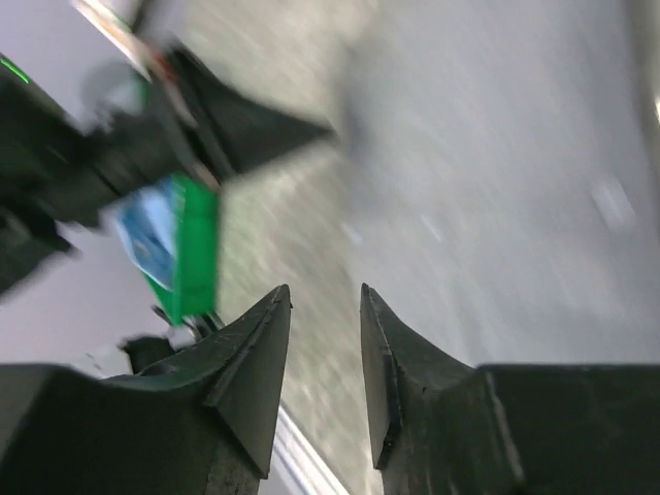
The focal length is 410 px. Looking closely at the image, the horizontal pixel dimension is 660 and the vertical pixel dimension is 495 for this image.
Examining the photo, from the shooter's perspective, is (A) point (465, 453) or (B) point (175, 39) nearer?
(A) point (465, 453)

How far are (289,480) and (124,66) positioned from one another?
67.7 cm

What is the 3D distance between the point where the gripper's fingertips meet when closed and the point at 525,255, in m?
0.15

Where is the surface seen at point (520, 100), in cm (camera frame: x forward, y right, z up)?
(23.4, 10.6, 8.4)

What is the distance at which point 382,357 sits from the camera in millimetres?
86

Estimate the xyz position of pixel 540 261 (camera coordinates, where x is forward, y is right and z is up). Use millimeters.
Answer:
(234, 117, -9)

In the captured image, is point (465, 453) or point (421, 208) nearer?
point (465, 453)

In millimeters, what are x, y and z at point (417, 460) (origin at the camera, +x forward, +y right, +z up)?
(61, 12, -33)

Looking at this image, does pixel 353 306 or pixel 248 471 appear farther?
pixel 353 306

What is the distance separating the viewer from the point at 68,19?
598mm

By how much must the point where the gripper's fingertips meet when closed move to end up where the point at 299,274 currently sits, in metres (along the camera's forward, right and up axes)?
(0.292, -0.036, -0.013)

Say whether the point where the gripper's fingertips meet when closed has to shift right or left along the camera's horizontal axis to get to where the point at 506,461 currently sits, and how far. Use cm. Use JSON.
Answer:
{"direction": "right", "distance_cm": 1.9}

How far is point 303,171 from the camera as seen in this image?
418 mm

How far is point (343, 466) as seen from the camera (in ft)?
1.34

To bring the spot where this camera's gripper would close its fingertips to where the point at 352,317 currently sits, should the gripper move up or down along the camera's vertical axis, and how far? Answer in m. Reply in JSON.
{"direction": "down", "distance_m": 0.048}

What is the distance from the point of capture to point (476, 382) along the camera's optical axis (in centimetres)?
3.7

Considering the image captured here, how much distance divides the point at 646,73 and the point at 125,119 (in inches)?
11.75

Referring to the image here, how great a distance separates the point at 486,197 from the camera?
25.7 centimetres

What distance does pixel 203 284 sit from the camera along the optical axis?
0.62 meters

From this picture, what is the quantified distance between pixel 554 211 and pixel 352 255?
0.18m

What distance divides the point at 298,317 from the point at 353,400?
11.1cm

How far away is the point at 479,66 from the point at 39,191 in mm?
297

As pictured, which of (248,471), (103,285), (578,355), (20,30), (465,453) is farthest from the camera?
(103,285)

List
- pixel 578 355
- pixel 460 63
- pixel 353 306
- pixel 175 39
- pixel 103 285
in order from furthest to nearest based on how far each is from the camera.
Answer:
1. pixel 103 285
2. pixel 175 39
3. pixel 353 306
4. pixel 460 63
5. pixel 578 355

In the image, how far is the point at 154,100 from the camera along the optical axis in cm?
25.5

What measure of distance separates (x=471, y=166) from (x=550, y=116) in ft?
0.18

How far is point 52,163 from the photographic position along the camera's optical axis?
24.9 centimetres
